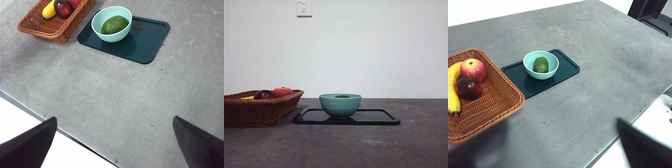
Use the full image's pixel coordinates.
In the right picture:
**Question:** Under 7 in from my fingertips to the banana at (452,88)? Return a boolean.
**Answer:** false

